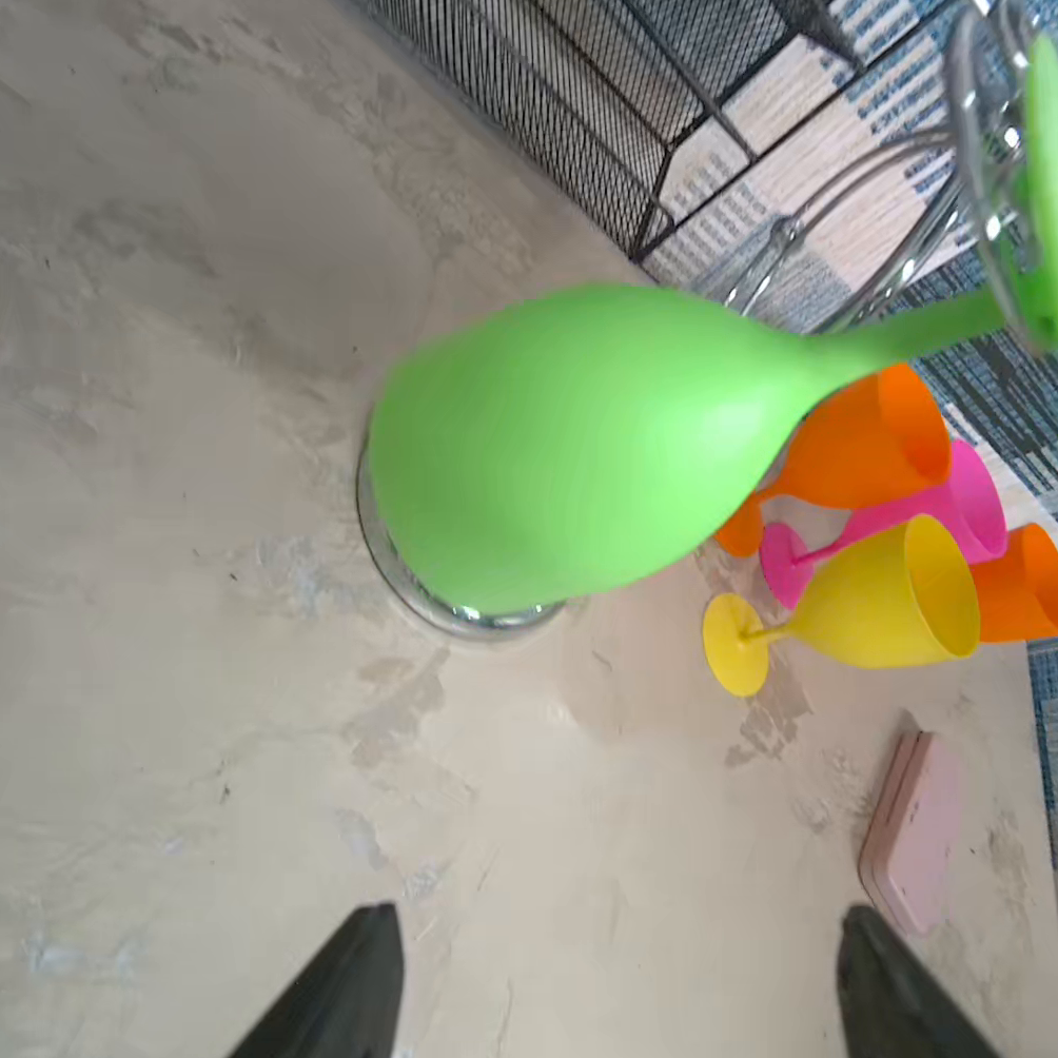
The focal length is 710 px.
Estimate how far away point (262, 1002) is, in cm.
28.9
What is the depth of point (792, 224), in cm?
58.0
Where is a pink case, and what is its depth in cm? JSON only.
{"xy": [903, 861], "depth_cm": 55.7}
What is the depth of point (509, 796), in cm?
38.5
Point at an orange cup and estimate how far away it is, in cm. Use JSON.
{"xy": [1023, 580], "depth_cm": 52.6}
